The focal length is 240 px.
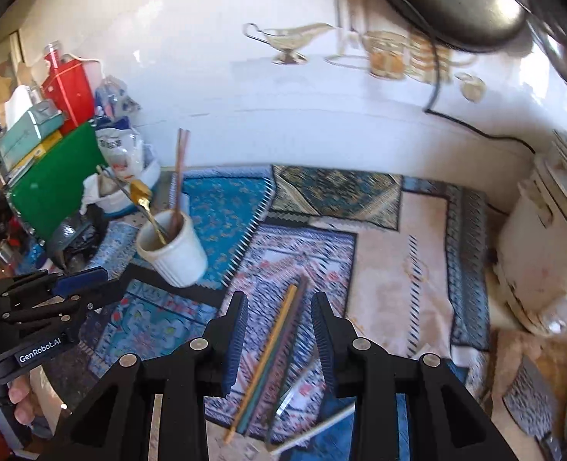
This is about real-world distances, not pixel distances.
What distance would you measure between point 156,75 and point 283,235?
15.85 inches

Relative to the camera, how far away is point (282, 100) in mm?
342

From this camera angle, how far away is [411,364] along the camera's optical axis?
63 millimetres

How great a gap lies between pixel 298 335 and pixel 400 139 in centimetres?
33.0

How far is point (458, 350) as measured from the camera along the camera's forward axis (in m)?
0.22

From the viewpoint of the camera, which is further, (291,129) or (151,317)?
(291,129)

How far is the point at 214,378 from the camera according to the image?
2.32 inches

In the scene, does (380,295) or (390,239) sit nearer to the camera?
(380,295)

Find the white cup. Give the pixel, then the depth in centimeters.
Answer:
(172, 252), 28.5 centimeters

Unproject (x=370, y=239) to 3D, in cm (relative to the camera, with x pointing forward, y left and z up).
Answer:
(36.8, -14.1, -1.3)

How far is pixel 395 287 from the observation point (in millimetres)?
307

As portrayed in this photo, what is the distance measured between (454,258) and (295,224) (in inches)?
11.35

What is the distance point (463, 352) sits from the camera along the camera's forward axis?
0.22m

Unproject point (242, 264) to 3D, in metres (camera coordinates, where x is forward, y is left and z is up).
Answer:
(0.364, 0.064, -0.052)

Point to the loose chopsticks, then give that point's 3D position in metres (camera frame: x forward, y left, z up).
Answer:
(272,352), at (0.265, 0.013, -0.150)

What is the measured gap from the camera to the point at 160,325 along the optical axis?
0.30 meters

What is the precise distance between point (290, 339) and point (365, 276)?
139 millimetres

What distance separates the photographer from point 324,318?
0.305 feet

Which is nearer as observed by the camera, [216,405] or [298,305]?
[216,405]
